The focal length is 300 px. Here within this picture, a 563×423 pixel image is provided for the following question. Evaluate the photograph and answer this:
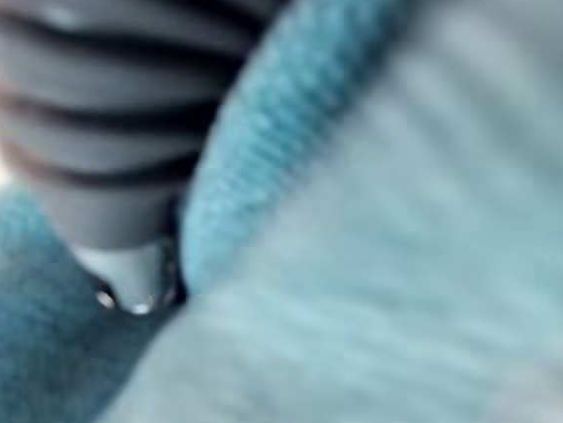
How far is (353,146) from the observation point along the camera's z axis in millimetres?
45

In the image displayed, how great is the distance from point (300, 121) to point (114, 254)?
0.233ft

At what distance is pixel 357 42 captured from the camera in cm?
7.4

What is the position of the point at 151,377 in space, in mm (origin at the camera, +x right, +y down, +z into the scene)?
(-30, 38, 65)

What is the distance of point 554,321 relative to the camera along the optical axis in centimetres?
3.8

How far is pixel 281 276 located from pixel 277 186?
2.0cm

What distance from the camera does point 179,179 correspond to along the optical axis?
79 millimetres

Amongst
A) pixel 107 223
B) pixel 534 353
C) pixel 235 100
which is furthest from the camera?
pixel 107 223

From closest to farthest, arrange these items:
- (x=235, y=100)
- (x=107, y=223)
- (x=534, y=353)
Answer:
(x=534, y=353) < (x=235, y=100) < (x=107, y=223)

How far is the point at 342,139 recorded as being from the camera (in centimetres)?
4.6

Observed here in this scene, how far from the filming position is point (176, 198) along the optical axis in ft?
0.285

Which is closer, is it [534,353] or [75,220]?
[534,353]

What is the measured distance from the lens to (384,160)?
0.141 ft

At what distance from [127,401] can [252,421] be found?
0.032 m

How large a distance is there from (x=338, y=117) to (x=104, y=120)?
5.4cm

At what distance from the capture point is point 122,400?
66mm

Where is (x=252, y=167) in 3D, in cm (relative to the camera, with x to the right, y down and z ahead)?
(-0.6, -1.0, 6.5)

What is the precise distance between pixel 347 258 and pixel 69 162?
0.066 m

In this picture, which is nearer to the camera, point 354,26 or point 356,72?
point 354,26

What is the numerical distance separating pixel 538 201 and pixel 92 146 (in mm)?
80

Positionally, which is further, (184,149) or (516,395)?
(184,149)

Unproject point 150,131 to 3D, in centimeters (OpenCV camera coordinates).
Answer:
(-2.9, -1.8, 6.6)

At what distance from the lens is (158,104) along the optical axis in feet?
0.202
